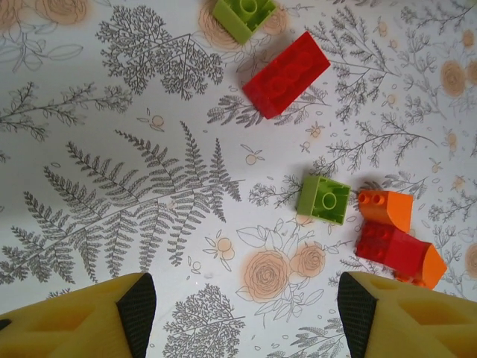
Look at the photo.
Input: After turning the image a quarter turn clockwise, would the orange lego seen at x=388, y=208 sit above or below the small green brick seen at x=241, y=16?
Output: Below.
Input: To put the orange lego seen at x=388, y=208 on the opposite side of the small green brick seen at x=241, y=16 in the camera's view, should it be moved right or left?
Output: Left.
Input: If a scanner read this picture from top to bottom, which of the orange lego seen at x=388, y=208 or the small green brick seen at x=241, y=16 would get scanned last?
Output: The orange lego.
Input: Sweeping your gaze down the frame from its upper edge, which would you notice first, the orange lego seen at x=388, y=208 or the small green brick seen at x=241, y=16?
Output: The small green brick.
